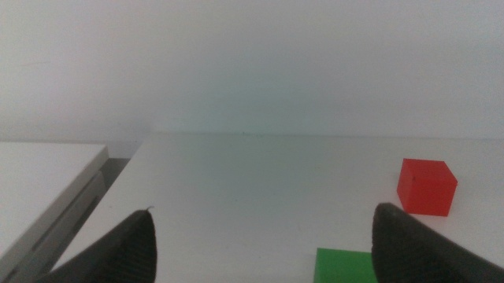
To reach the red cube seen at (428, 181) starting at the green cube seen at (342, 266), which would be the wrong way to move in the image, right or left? left
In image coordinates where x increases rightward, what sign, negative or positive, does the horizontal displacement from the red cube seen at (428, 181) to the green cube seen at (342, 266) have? negative
